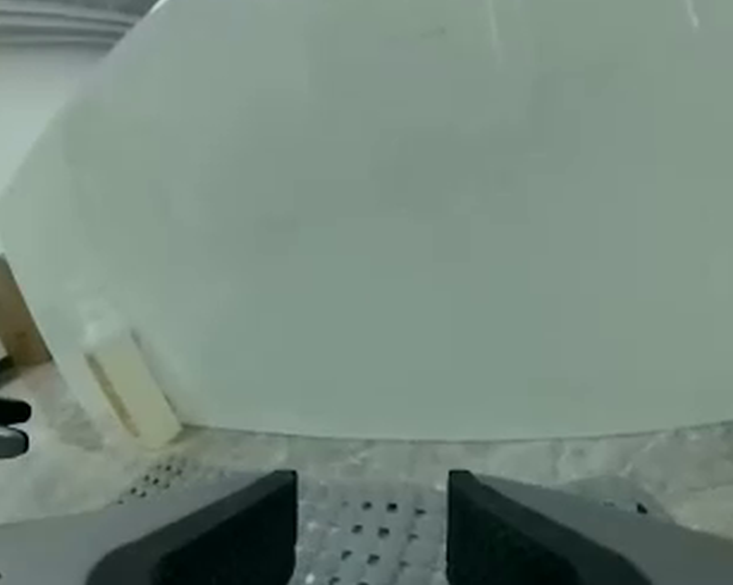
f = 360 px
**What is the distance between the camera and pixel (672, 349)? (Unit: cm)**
Approximately 25.2 cm.

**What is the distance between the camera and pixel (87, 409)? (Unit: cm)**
Approximately 77.9 cm.

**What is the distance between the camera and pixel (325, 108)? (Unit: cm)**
Approximately 29.2 cm.

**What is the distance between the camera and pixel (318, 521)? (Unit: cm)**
Approximately 33.0 cm.

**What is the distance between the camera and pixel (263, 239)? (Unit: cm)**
Approximately 37.0 cm.

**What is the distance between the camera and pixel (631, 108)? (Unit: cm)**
Approximately 20.7 cm.

